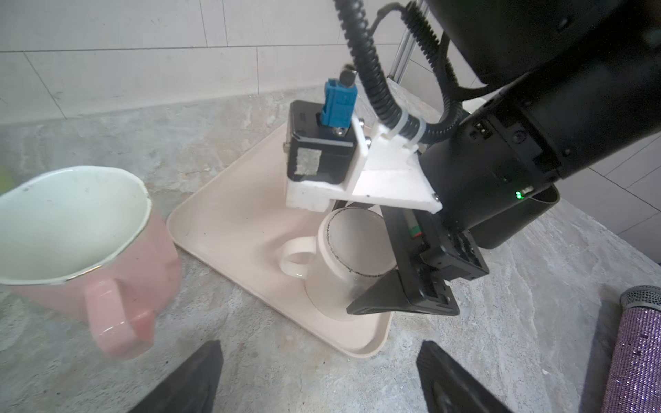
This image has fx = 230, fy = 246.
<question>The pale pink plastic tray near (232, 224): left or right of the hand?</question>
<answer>With the gripper as reference, the pale pink plastic tray near (232, 224) sits to the left.</answer>
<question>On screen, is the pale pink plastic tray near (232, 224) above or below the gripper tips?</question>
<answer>In the photo, the pale pink plastic tray near (232, 224) is above the gripper tips.</answer>
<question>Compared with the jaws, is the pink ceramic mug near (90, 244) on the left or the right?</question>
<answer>The lateral correction needed for the pink ceramic mug near (90, 244) is to the left.</answer>
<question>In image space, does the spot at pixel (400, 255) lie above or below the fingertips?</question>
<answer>The spot at pixel (400, 255) appears above the fingertips in the 2D image.</answer>
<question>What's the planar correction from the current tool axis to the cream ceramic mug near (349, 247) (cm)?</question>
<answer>Aligning the claw with the cream ceramic mug near (349, 247) in the end effector's frame takes 2.4 centimeters to the right and 2.2 centimeters down.</answer>
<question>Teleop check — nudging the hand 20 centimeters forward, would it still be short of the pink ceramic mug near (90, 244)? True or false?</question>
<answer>False</answer>
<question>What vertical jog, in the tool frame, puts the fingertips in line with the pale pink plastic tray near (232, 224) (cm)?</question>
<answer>The gripper's vertical error to the pale pink plastic tray near (232, 224), expressed in its own frame, is 4.8 centimeters down.</answer>
